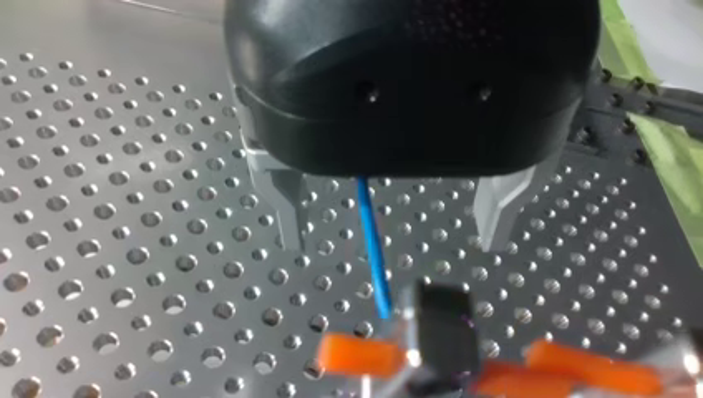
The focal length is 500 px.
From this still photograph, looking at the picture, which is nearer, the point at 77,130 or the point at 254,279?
the point at 254,279

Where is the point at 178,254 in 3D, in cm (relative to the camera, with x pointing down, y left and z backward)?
(1.8, 7.9, -22.2)

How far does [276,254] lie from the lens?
9.20 inches

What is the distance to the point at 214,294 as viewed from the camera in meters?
0.215

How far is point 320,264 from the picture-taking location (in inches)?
9.30

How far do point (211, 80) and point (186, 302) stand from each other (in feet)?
0.469

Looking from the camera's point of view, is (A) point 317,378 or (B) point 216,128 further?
(B) point 216,128

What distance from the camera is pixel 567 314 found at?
25.3cm

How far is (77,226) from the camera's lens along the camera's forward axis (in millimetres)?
222

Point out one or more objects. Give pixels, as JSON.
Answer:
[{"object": "blue cable", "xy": [375, 274]}, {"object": "fork clip", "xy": [446, 330]}]

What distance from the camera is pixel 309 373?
207 millimetres

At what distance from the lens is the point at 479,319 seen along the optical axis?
0.239 metres

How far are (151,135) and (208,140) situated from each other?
2.8cm

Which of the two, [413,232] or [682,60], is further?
[682,60]

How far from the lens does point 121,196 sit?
0.765ft

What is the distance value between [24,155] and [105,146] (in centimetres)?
3.4

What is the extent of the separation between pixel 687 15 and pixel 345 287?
521 mm

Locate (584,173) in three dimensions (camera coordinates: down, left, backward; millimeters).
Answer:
(-27, -146, -324)
